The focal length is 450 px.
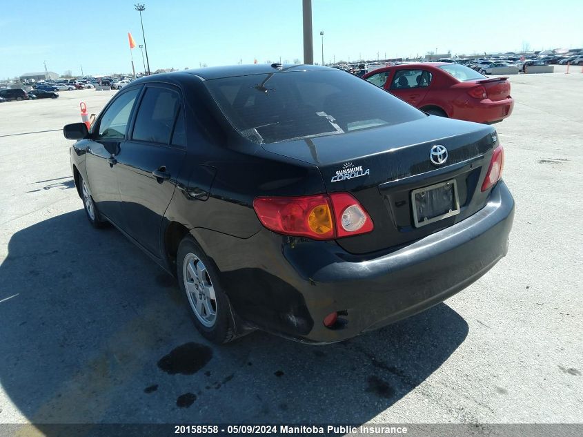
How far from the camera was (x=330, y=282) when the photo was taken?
2.02m

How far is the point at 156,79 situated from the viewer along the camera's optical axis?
11.3 feet

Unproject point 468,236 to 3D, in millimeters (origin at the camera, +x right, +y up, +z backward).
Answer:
(966, -98, -2436)

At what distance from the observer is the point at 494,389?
7.81ft

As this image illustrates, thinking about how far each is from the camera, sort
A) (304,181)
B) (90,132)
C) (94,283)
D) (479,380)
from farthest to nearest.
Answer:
(90,132), (94,283), (479,380), (304,181)

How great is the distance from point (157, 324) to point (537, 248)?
131 inches

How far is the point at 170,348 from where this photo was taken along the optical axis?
9.55ft

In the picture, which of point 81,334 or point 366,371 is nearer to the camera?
point 366,371

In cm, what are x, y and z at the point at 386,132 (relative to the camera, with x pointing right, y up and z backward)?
(56, 51, -262)

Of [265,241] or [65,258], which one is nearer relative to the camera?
[265,241]

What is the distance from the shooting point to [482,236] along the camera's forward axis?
2498 mm

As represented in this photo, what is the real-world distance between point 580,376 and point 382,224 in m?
1.42

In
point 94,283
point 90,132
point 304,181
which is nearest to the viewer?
point 304,181

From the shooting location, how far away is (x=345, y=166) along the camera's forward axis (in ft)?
6.94

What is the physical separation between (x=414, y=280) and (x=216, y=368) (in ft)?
4.29

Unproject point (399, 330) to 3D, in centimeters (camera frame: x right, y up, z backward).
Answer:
(71, -74, -295)

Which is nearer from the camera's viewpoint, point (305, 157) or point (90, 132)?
point (305, 157)

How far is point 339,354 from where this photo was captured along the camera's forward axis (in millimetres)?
2754

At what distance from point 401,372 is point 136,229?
2334 mm

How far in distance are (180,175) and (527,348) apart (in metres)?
2.36

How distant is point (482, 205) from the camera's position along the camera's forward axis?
2717 millimetres

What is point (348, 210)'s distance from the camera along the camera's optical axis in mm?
2111

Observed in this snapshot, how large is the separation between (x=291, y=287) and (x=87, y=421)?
1.30 m
